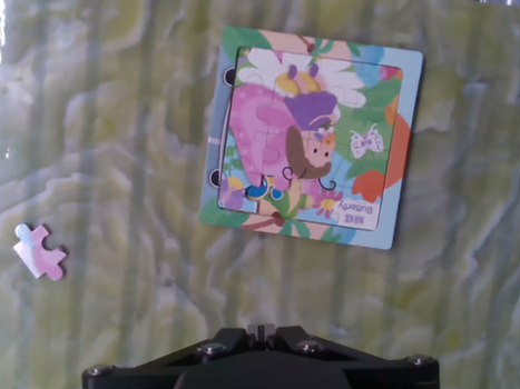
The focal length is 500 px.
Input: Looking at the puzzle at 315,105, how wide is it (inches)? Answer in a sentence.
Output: The width of the puzzle at 315,105 is 5.7 in.
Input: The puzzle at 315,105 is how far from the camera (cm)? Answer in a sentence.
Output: The camera is separated from the puzzle at 315,105 by 37.2 cm.
